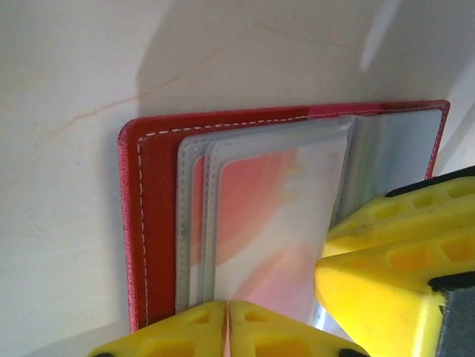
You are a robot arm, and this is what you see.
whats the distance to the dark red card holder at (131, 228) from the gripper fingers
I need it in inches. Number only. 1.6
